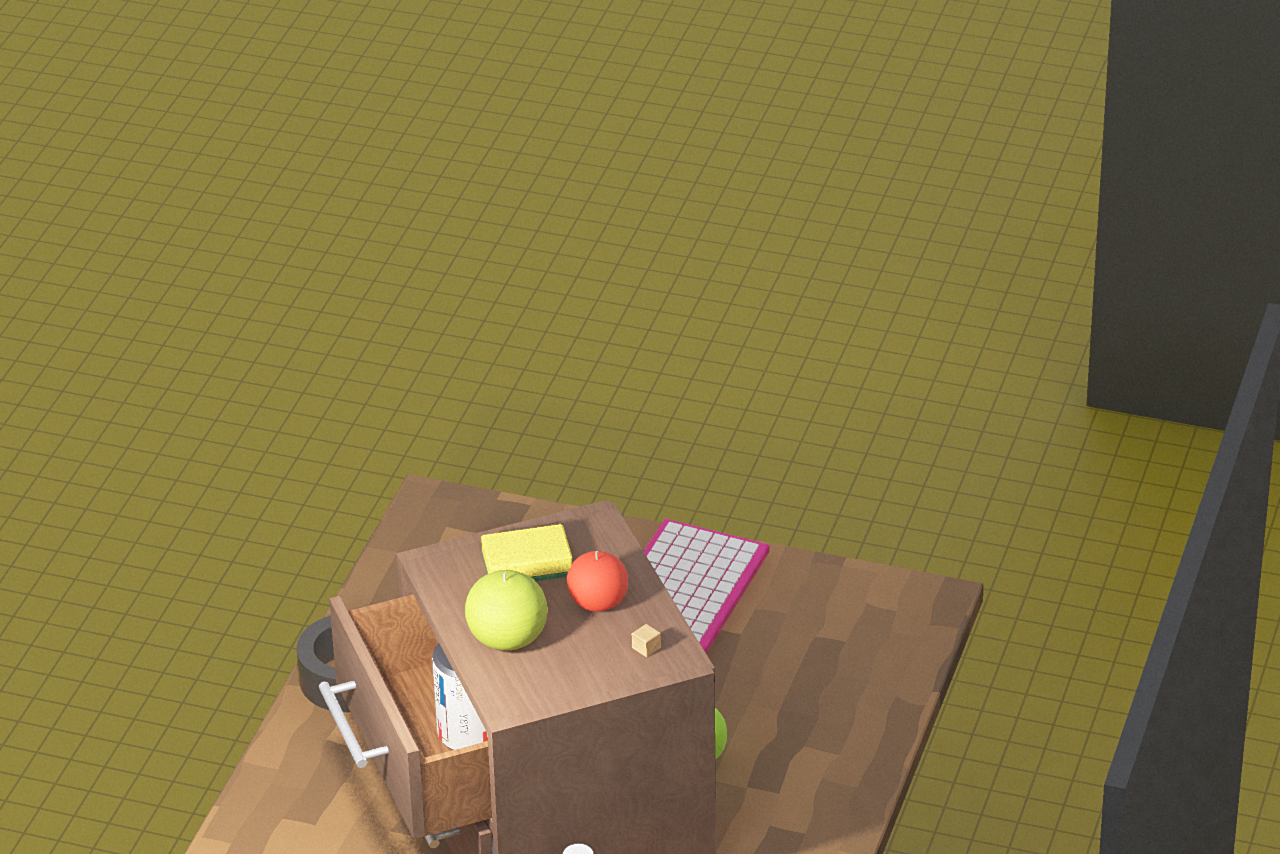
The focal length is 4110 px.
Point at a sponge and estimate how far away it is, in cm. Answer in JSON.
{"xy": [529, 552], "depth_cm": 423.5}
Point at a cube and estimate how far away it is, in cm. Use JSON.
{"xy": [646, 640], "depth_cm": 413.2}
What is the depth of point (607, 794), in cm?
416.7
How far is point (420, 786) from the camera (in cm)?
409.5
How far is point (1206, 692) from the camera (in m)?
4.242
